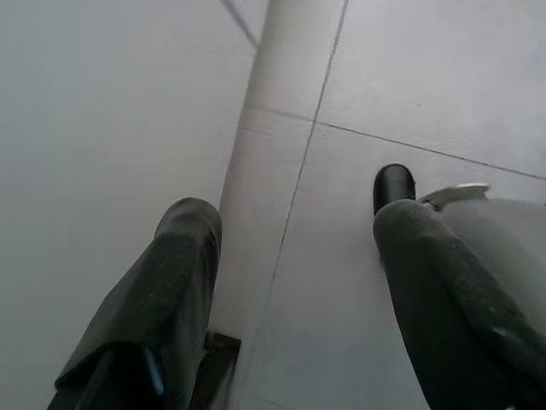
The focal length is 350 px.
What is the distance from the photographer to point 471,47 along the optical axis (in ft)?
1.853

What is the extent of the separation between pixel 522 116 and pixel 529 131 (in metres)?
0.027

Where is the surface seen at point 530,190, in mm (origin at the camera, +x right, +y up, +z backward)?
(430, 27, -581)

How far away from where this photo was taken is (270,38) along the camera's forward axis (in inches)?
23.97

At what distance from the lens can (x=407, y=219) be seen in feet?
0.286

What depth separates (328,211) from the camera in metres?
0.635

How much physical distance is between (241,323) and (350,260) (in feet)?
0.803

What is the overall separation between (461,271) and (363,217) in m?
0.577

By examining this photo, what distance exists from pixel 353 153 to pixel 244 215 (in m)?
0.230

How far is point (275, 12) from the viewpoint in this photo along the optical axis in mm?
601

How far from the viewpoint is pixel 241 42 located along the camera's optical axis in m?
0.466

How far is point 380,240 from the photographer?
103 mm

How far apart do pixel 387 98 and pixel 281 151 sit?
0.204 meters

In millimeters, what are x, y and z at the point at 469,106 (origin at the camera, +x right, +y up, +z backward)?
(326, 167, -579)

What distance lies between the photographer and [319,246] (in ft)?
2.109

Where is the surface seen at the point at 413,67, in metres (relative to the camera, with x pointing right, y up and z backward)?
(0.233, 0.233, -0.583)

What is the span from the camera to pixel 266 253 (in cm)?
65.9

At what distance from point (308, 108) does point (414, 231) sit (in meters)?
0.566
